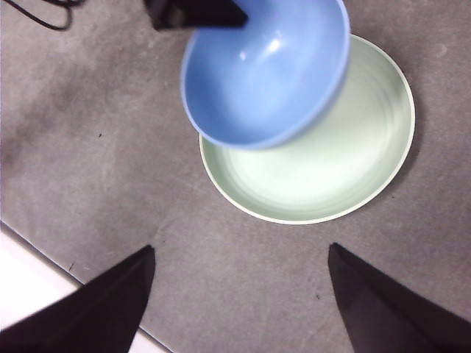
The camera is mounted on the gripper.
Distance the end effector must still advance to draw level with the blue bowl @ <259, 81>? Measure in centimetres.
19 centimetres.
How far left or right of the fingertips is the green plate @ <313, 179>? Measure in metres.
Right: 0.07 metres.
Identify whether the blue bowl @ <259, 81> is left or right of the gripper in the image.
Right.
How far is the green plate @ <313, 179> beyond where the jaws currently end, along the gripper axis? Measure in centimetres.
19 centimetres.
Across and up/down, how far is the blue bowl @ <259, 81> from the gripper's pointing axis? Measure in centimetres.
Right: 1 centimetre; up: 4 centimetres.
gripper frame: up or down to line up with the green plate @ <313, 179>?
Down.
